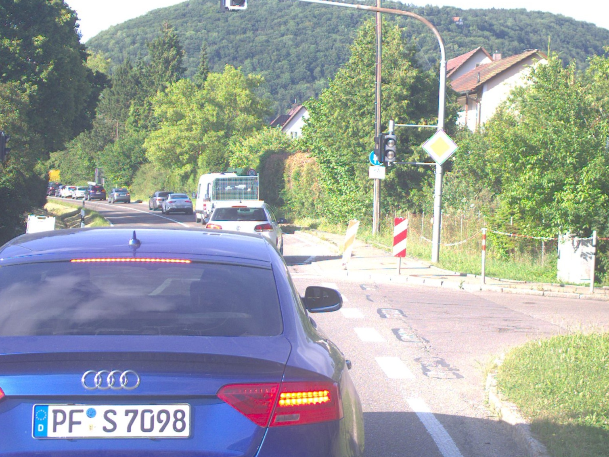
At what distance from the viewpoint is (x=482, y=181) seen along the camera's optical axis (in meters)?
46.9

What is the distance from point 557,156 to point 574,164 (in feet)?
1.65

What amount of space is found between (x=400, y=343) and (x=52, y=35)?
57.4m

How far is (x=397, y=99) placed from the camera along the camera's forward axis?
53.0 metres

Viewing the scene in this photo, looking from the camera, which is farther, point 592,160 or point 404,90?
point 404,90

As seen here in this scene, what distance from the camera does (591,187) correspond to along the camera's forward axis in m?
27.7

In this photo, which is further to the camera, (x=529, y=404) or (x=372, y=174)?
(x=372, y=174)

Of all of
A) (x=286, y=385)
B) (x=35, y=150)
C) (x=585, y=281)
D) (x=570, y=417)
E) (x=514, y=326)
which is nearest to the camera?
(x=286, y=385)

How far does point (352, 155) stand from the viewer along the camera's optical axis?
56.0 metres

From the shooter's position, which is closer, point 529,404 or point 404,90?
point 529,404

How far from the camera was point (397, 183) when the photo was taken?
53.5m

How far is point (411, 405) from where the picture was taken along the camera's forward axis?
34.2 ft

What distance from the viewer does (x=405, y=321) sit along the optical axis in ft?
57.5

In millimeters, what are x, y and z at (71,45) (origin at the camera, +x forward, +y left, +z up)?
(71575, 12042, 9439)

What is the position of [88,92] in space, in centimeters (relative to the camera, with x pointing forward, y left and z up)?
(7350, 1145, 716)

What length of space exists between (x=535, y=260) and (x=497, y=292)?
30.5 ft

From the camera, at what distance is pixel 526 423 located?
9.00 m

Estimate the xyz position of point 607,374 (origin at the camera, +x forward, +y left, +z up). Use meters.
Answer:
(11.65, -2.55, -1.22)

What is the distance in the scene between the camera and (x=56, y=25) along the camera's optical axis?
7108 centimetres

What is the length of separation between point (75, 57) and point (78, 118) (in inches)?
203

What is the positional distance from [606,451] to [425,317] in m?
10.2

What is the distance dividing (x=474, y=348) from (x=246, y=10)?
1749 cm

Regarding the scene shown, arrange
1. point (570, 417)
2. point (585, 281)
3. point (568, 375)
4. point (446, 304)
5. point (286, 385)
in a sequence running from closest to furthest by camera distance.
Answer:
point (286, 385)
point (570, 417)
point (568, 375)
point (446, 304)
point (585, 281)
